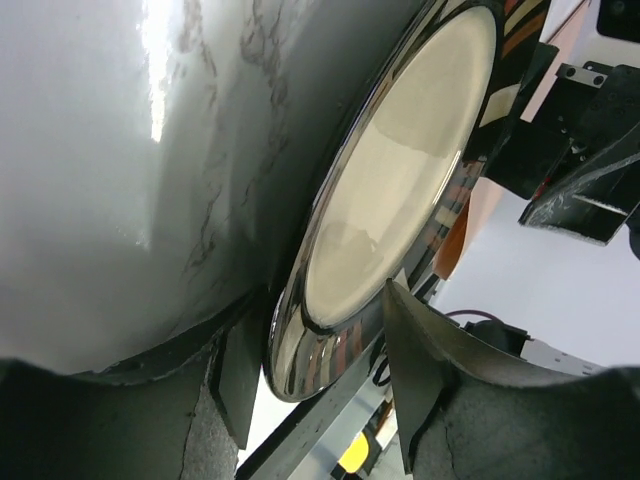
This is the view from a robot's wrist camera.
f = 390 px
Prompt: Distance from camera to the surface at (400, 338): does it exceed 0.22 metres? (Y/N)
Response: N

